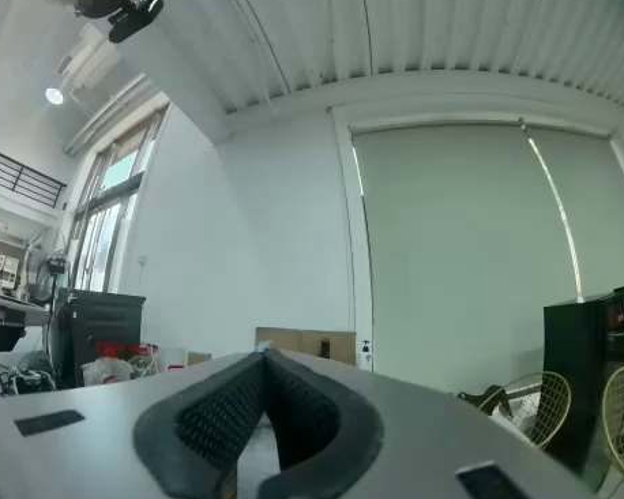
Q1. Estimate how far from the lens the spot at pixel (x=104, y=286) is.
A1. 200.8 cm

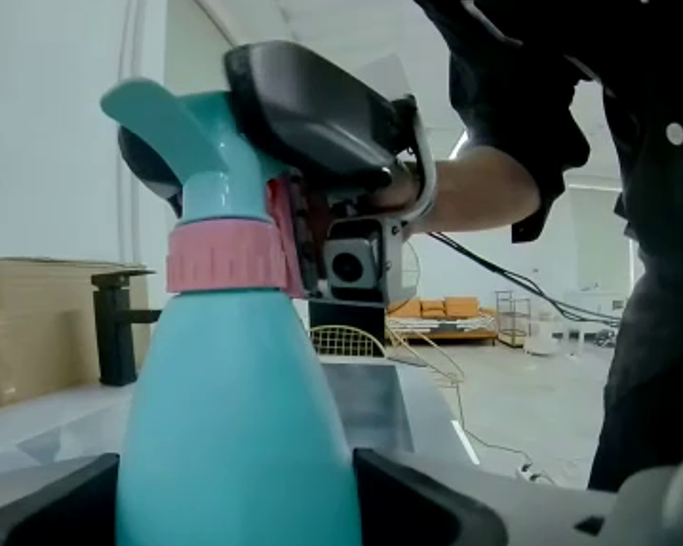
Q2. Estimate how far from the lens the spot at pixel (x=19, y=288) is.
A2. 22.9 cm

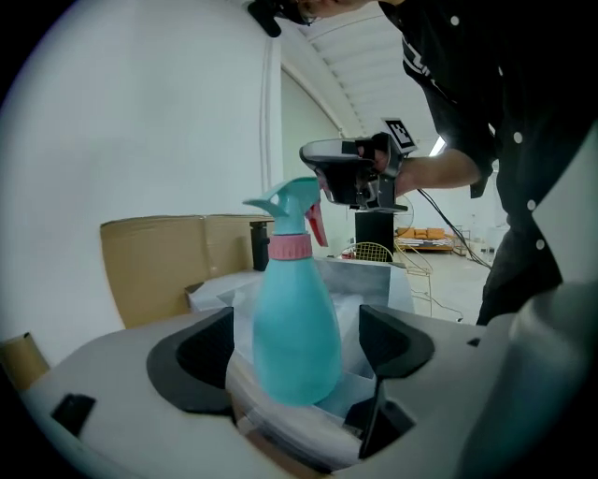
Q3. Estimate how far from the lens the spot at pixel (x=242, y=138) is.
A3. 52.0 cm

